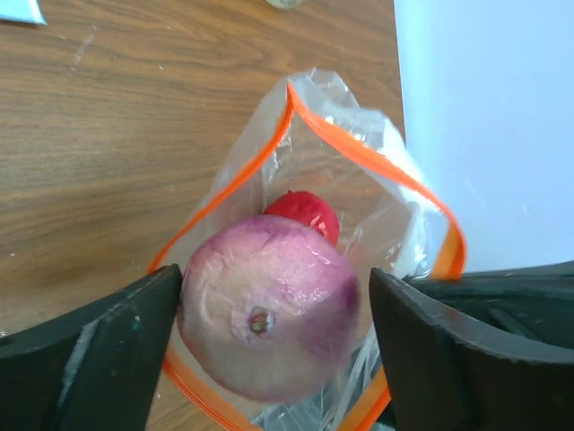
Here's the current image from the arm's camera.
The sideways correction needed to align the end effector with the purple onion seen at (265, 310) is 0.2 centimeters to the left.
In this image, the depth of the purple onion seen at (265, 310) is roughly 12.3 centimeters.
